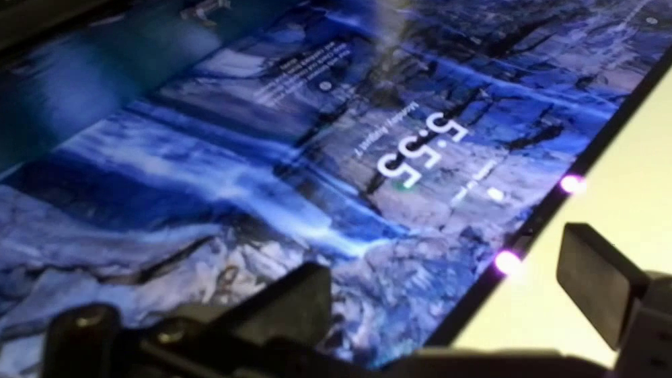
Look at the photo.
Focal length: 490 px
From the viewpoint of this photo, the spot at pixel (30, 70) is 8.9 inches away.
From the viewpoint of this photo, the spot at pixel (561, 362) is 3.7 inches away.
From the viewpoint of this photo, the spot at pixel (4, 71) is 8.7 inches away.
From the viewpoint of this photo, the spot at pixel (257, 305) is 4.5 inches away.
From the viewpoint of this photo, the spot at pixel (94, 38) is 9.5 inches away.
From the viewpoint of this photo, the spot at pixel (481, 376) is 3.6 inches away.
